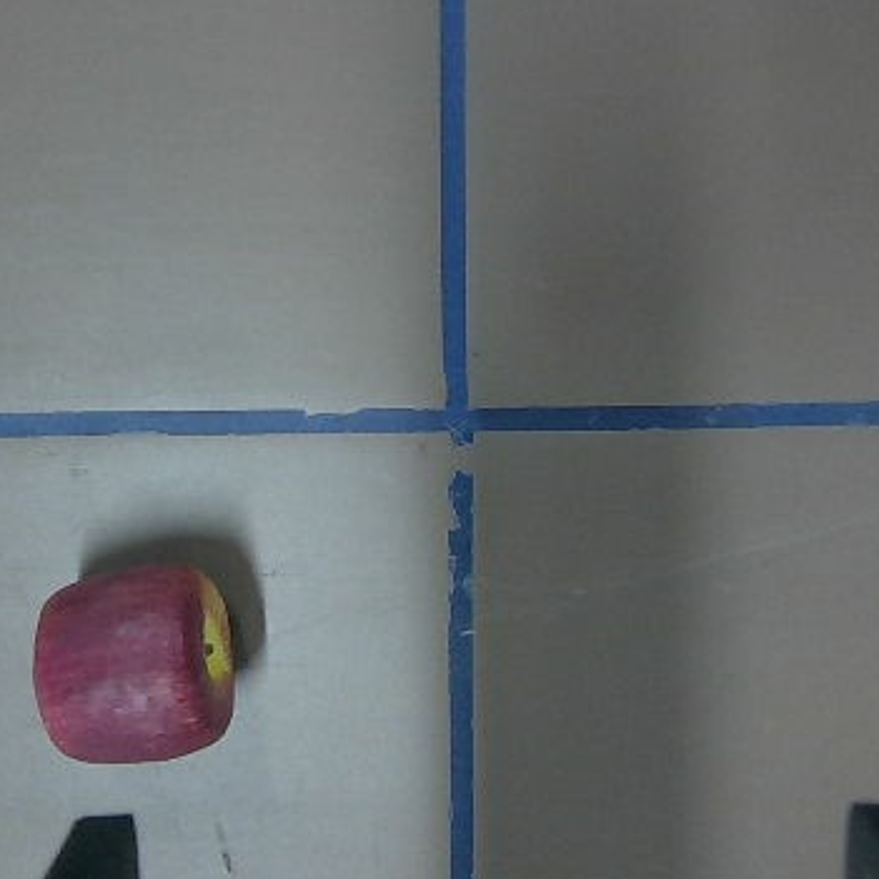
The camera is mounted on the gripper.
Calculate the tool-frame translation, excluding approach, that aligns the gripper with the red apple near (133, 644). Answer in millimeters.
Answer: Move 110 mm to the left and 56 mm down.
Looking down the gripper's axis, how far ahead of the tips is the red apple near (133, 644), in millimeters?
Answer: Around 260 mm to go.
